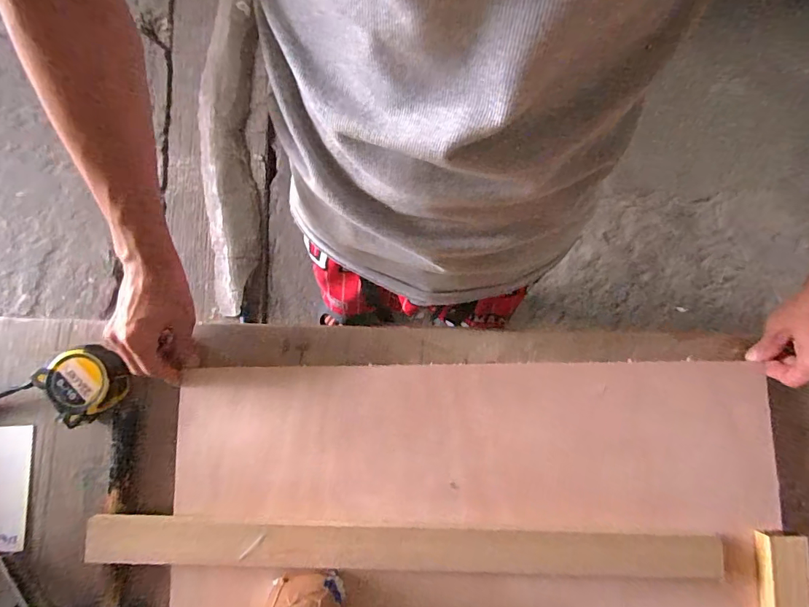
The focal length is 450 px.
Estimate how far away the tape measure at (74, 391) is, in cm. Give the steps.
Opposite edges: (54, 408), (118, 355)
Actual size ≈ 8.3 cm
Size in the image = sqrt((118 - 54)^2 + (408 - 355)^2) = 83 px
Distance = focal length * actual size / size in the image = 450 * 8.3 / 83 = 45.0 cm
